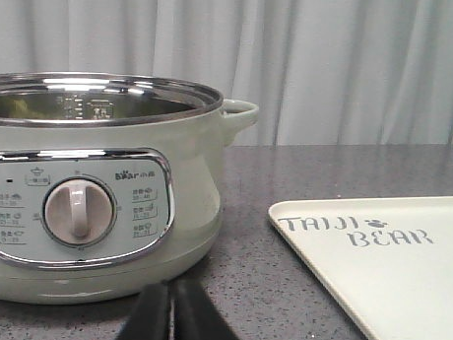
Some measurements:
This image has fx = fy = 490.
**For the next grasp on the tray, shift left or shift right?**
Right!

**Tell me whether the jaws would still fall short of the pot once pushed 37 cm along their axis. Write 1 for yes and 0 for no.**
0

**L/R offset to the pot from the tips?**
About 5.5 cm left, I think.

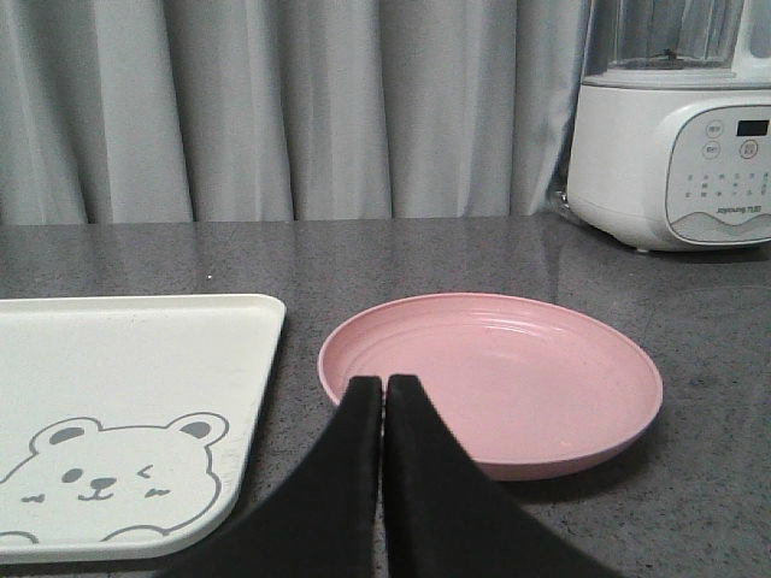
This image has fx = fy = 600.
**For the next grasp on the pink plate, shift left or shift right?**
Right!

**Tell me whether the jaws would still fall short of the tray at pixel (133,397) once pushed 40 cm along their axis. Write 1 for yes and 0 for no.**
0

**L/R offset to the tray at pixel (133,397) from the tips?**
About 15.1 cm left, I think.

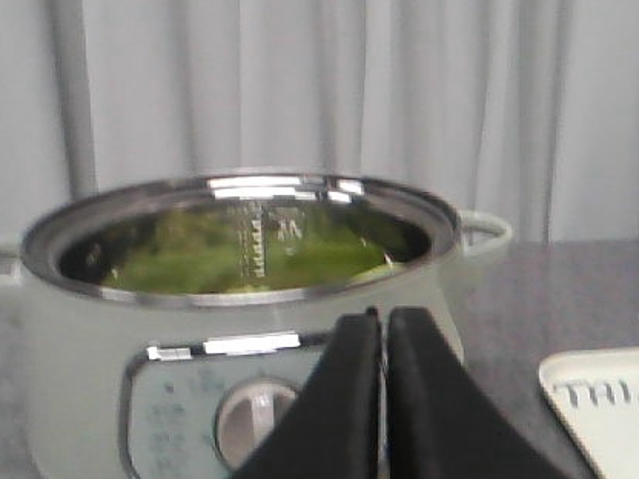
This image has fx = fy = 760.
**For the next grasp on the pot, shift left or shift right?**
Left!

**Tell me whether the jaws would still fall short of the pot once pushed 12 cm along their axis. Write 1 for yes and 0 for no.**
1

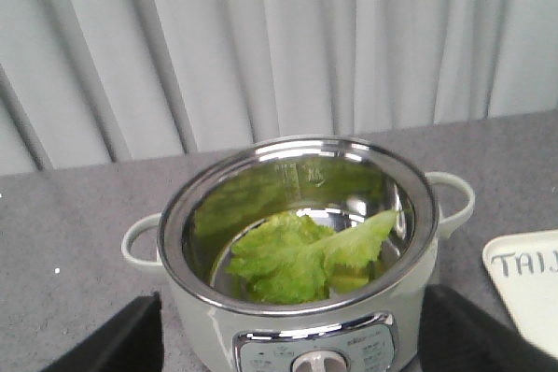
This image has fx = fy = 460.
**For the next grasp on the pot, shift left or shift right?**
Right!

**Tell me whether the jaws would still fall short of the tray once pushed 22 cm along their axis. Write 1 for yes and 0 for no.**
1

